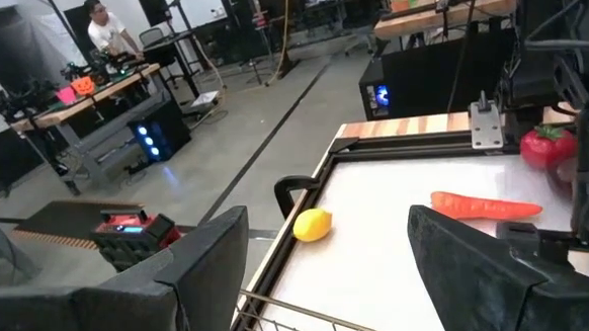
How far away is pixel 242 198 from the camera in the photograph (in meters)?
2.41

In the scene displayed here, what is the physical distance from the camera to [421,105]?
5.840 ft

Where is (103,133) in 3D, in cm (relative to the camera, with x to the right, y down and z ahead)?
(-187.1, -31.8, 321.2)

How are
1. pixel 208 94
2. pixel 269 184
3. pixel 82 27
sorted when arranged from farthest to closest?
pixel 208 94, pixel 82 27, pixel 269 184

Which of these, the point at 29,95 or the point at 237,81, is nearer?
the point at 29,95

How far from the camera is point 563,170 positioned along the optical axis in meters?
0.45

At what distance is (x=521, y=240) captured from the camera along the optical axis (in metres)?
0.31

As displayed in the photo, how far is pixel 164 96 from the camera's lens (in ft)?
12.19

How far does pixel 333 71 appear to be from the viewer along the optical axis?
14.057 ft

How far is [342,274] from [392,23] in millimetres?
1650

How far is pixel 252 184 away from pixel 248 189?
0.202 ft

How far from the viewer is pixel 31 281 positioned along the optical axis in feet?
7.55

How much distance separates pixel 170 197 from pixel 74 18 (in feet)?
9.06

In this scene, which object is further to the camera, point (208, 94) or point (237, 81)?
point (237, 81)

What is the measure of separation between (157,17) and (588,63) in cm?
437.2

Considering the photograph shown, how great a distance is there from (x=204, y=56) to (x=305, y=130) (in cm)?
316.5

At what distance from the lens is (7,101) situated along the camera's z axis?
310.9 cm

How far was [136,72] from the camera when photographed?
3559mm

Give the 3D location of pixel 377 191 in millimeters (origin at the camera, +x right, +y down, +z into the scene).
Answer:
(158, 50, 619)

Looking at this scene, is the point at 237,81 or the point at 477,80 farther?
the point at 237,81

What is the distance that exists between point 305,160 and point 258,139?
80.0 centimetres

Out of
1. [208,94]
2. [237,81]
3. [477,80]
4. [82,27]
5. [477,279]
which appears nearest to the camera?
[477,279]

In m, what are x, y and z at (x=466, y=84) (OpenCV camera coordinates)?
(0.841, -0.397, 1.588)
